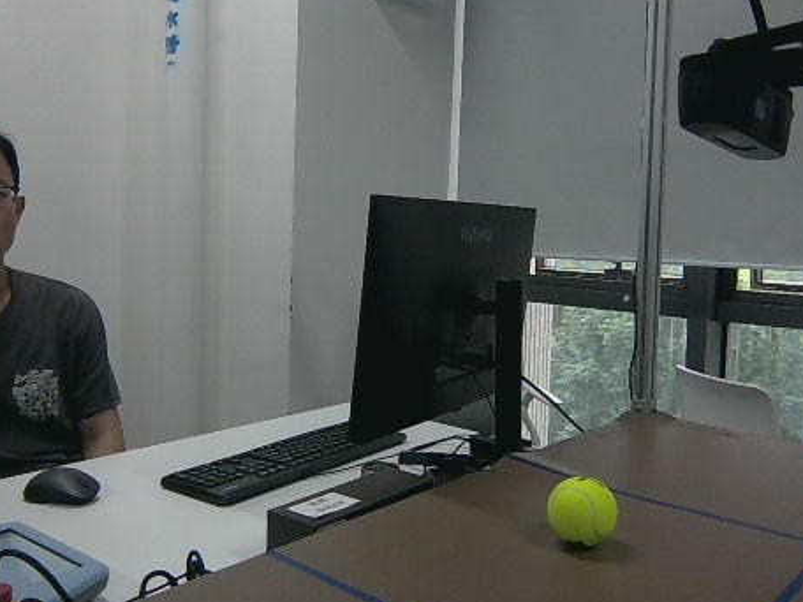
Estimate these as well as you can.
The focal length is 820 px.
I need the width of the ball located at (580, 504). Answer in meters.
0.069 meters
